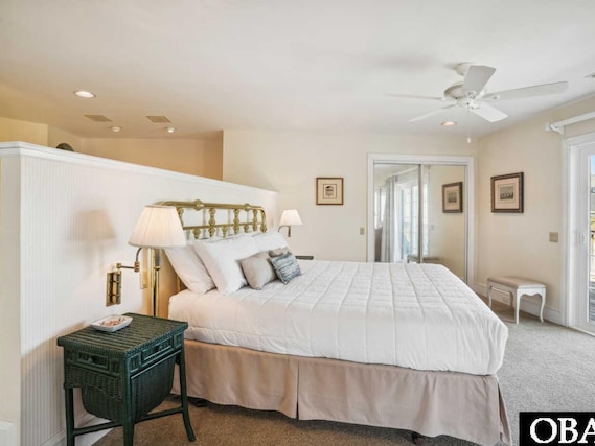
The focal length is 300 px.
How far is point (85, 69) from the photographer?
2.66m

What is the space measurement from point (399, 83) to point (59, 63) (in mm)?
3026

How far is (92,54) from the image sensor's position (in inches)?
95.0

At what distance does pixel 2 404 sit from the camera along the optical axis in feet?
4.79

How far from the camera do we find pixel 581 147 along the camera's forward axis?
133 inches

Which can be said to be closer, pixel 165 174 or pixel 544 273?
pixel 165 174

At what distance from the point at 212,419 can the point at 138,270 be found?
1.07 metres

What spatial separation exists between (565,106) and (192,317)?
14.8 feet

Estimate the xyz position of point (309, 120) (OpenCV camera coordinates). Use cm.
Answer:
(16, -139, 404)

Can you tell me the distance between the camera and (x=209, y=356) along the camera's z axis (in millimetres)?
1977

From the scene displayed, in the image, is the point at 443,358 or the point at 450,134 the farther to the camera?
the point at 450,134

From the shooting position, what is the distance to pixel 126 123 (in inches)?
171

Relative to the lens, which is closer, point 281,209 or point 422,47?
point 422,47

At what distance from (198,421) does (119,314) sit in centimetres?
85

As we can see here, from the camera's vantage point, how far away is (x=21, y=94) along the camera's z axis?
10.8 ft

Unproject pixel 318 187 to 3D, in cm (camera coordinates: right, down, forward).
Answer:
(33, -57, 473)

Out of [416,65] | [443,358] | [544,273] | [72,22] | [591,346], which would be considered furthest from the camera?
[544,273]

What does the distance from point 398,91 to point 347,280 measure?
198 centimetres

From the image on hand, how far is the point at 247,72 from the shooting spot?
269 cm

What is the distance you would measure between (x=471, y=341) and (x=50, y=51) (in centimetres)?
362

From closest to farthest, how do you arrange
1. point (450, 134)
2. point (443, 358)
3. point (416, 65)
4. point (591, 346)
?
point (443, 358) → point (416, 65) → point (591, 346) → point (450, 134)

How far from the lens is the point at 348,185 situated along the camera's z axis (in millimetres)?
4738

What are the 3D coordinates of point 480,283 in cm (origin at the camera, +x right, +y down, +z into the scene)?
(296, 98, 479)
